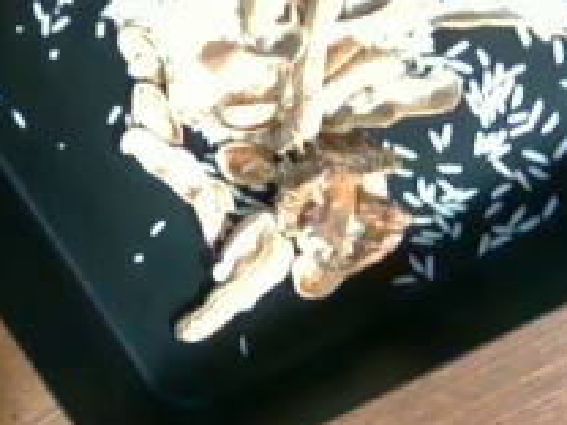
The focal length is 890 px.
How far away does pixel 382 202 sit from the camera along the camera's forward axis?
26.0 cm

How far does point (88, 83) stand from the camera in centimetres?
27.2

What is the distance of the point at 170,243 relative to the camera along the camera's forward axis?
0.925 feet

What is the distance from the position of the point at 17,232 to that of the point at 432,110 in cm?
13.1

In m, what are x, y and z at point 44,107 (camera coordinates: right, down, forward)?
(-0.076, -0.034, 0.276)

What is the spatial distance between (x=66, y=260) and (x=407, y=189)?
10.9cm

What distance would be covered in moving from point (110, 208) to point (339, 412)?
0.311 ft

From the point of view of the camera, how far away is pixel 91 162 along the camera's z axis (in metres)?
0.278

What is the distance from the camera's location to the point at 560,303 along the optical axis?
0.241 metres

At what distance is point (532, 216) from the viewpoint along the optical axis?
0.269 meters

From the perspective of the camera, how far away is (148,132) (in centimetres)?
27.1

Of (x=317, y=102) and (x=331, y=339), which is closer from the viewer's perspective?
(x=317, y=102)

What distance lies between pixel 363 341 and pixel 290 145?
0.065 meters

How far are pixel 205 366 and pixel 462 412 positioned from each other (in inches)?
3.09

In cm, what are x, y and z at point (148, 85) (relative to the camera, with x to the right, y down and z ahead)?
(-4.1, -3.9, 26.8)

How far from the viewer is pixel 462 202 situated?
27.0cm

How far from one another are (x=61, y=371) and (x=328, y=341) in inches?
3.25

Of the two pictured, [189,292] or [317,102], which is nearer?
[317,102]

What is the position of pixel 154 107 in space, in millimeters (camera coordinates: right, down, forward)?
(-40, -32, 269)

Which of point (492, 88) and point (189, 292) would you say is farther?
point (189, 292)

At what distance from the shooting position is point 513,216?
0.883ft
